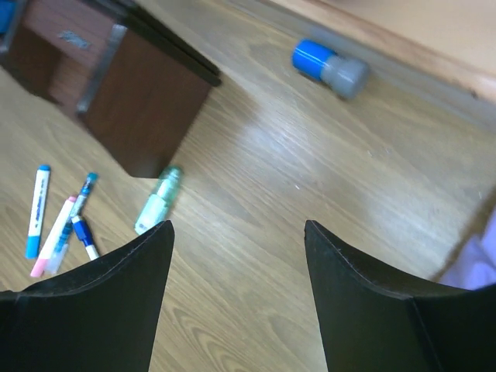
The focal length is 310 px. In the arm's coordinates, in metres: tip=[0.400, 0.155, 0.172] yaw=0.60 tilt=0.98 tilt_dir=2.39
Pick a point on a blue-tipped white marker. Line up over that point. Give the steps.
Blue-tipped white marker: at (43, 170)
Spot straight below the gripper: (293, 219)
Offset right in the image ≈ -0.326 m
Offset up in the image ≈ 0.064 m
Image right, in the arm's axes = (cos(yaw), sin(yaw)) = (cos(0.60), sin(0.60)) = (0.825, 0.565)
Image up, in the arm's axes = (-sin(yaw), cos(yaw)) = (-0.565, 0.825)
Move = offset right × image right + offset up × image up = -0.326 × (0.825, 0.565) + 0.064 × (-0.565, 0.825) = (-0.305, -0.131) m
New position = tip + move = (0.400, 0.155) + (-0.305, -0.131) = (0.095, 0.024) m
Length of the move = √((-0.305)² + (-0.131)²) = 0.332 m
Lined up to begin with (within 0.02 m)? 0.332 ≥ 0.02, so no
